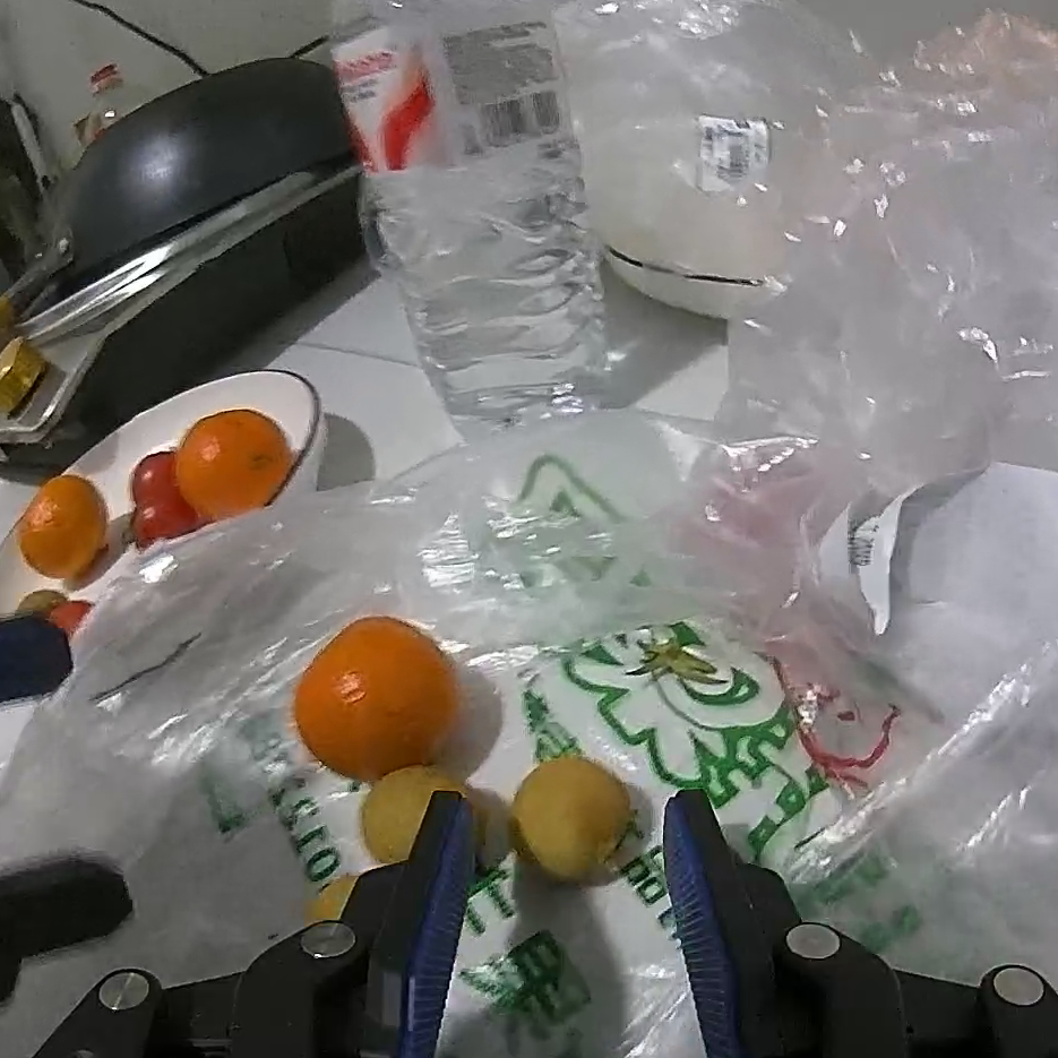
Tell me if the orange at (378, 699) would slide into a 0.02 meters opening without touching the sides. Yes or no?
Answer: No.
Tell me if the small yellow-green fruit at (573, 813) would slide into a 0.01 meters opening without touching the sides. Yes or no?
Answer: No.
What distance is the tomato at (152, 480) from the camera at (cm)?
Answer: About 24.4 centimeters.
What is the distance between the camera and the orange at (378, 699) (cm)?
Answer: About 14.5 centimeters.
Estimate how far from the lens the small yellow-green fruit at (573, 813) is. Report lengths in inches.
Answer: About 5.1 inches.
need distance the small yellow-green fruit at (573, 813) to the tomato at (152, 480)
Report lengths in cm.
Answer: About 22.5 centimeters.
